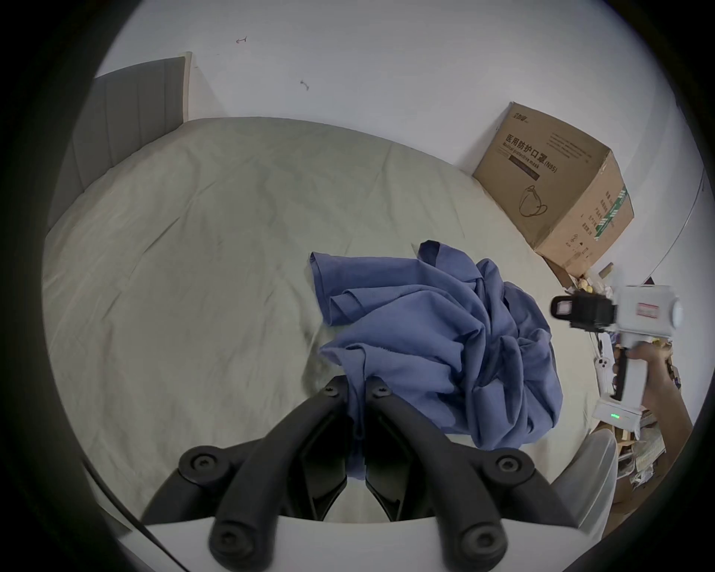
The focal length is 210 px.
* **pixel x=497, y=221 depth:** 56.7 centimetres
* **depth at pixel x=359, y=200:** 35.8 centimetres
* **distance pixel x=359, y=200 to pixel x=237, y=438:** 37.5 centimetres
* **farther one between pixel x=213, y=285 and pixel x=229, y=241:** pixel x=229, y=241
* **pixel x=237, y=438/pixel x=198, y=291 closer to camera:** pixel x=237, y=438
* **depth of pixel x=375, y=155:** 56.2 centimetres
